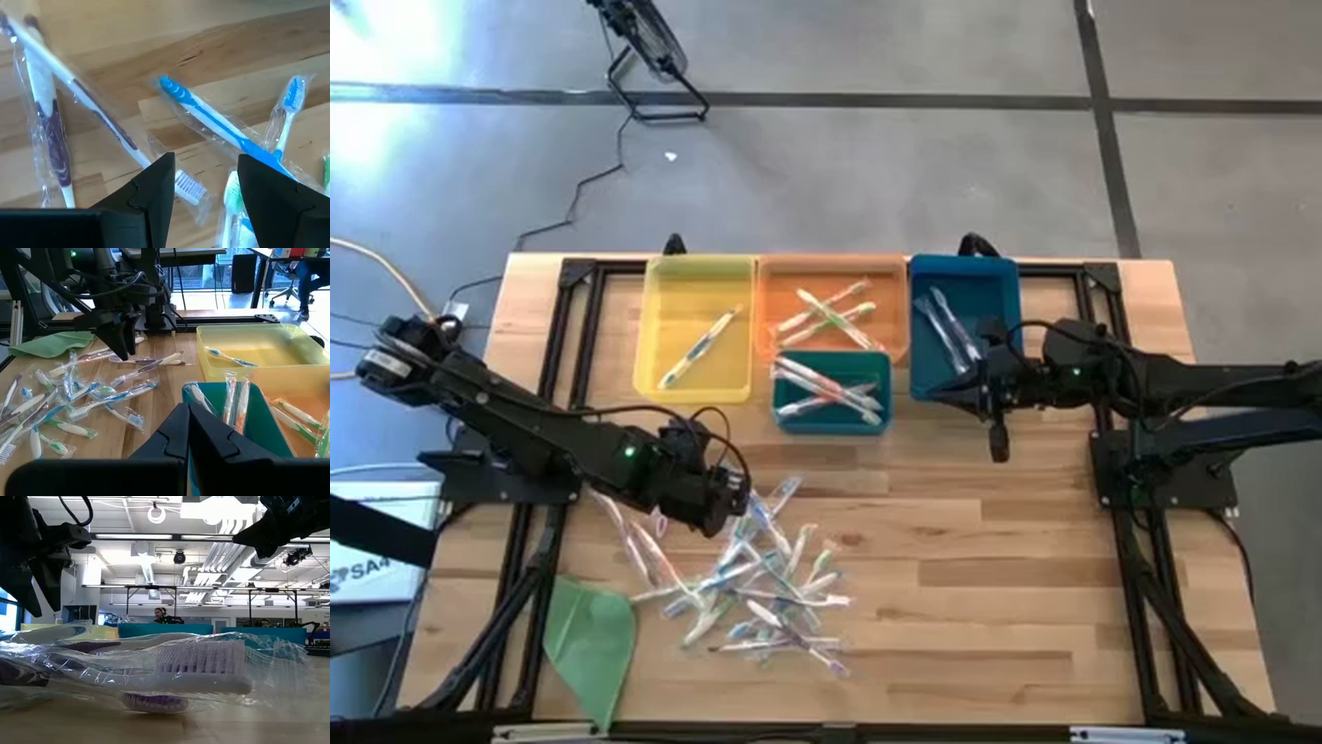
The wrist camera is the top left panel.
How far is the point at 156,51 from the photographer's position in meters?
0.17

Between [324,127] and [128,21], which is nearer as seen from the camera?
[128,21]

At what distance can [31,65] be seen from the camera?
0.516 ft

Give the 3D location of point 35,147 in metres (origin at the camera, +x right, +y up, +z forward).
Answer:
(-0.088, -0.016, 0.158)

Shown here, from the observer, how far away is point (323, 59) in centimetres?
19.6

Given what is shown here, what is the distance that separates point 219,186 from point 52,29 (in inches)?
6.73

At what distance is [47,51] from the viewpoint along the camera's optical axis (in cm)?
15.9

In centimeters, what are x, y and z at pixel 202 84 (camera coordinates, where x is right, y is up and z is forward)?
(3.1, 3.2, 17.8)

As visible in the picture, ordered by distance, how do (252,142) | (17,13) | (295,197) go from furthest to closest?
(252,142) > (17,13) > (295,197)

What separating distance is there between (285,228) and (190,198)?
12.1 cm

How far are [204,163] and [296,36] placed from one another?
141 mm

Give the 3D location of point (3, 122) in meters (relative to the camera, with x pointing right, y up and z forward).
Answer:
(-0.106, 0.001, 0.155)

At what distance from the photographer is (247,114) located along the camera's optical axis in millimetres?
184

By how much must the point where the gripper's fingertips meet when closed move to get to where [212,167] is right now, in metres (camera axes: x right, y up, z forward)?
(0.019, -0.015, 0.071)

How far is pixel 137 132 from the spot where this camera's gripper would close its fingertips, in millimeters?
75

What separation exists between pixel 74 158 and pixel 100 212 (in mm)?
139

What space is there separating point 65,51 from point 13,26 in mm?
34

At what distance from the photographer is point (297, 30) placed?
0.19 metres

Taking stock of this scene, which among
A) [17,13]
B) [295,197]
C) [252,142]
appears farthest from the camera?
[252,142]

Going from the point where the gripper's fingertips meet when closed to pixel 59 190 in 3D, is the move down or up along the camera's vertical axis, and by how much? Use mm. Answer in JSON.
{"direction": "down", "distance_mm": 26}

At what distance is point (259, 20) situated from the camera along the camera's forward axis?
185mm

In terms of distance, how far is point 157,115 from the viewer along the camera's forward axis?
0.17m

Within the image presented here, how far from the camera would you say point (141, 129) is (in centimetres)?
17.0

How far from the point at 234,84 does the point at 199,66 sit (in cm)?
3.3

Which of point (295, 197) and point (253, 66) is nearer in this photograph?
point (295, 197)

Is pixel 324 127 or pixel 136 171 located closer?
pixel 136 171

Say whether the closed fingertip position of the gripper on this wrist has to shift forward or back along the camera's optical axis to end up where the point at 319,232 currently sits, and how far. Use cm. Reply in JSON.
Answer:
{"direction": "back", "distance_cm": 6.3}
